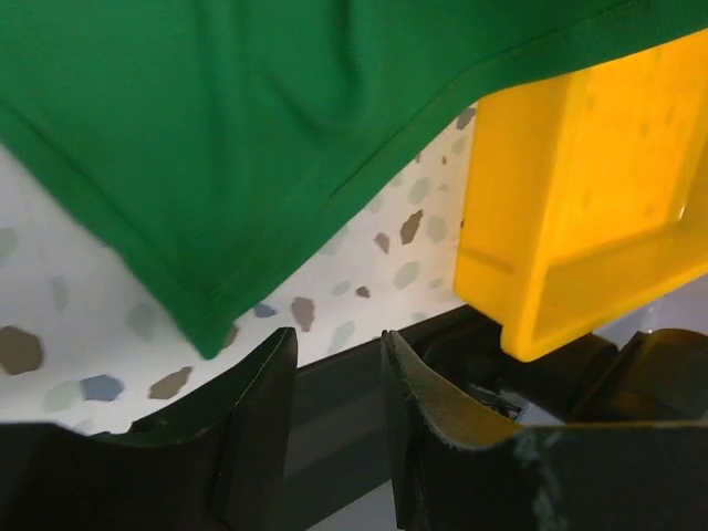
The yellow tray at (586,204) sideways from the fingers: how far (cm)? No need to be exact. Format: JSON Count right as positive. Answer: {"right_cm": 18}
How much farther forward along the gripper's pointing direction is the green cloth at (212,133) than the fingertips (cm)? No need to be exact. Format: JSON Answer: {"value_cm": 6}
Test item: indicate whether the green cloth is located left or right of the gripper. Format: JSON Answer: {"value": "left"}
How far does the hand have to reach forward to get level with the yellow tray (cm)? No need to be exact. Format: JSON Answer: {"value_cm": 18}
